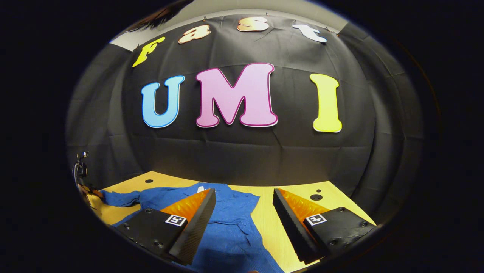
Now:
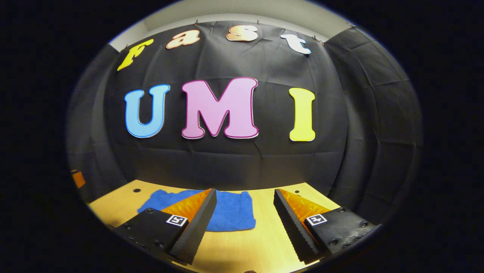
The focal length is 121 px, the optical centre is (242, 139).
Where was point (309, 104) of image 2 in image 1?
[333, 91]
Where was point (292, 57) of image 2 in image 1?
[308, 44]
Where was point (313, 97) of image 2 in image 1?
[336, 84]
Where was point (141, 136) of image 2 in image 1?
[157, 126]
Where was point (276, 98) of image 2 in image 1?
[296, 84]
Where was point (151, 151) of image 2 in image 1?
[166, 141]
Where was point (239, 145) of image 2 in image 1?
[257, 135]
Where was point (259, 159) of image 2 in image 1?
[279, 151]
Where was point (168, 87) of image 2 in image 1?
[182, 78]
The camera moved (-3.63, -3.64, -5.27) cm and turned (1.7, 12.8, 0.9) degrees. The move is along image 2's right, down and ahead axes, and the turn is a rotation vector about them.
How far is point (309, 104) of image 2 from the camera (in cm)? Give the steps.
Same point in image 1: (333, 91)
Lens distortion: too large to triangulate
Depth by eye: about 54.4 cm
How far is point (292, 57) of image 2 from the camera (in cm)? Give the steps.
Same point in image 1: (308, 44)
Lens distortion: too large to triangulate
Depth by eye: about 52.8 cm
